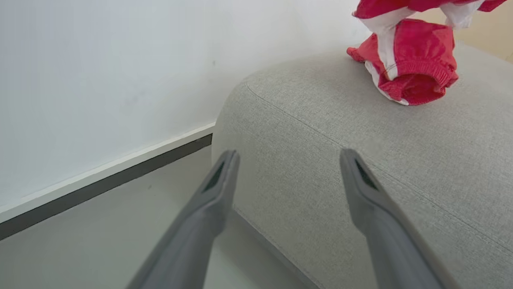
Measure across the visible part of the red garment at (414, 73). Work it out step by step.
Actual span ~ 11.2 cm
Endpoints: (394, 29), (427, 102)
Span in pixels = sqrt((427 - 394)**2 + (102 - 29)**2) = 80 px
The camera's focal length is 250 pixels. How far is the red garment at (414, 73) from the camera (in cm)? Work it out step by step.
Distance = focal length * actual span / span in pixels = 250 * 11.2 / 80 = 35.0 cm
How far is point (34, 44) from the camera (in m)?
0.35
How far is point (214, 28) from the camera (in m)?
0.57
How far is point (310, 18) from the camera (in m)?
0.83
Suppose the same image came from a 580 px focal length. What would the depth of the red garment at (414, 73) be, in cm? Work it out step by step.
Distance = focal length * actual span / span in pixels = 580 * 11.2 / 80 = 81.2 cm
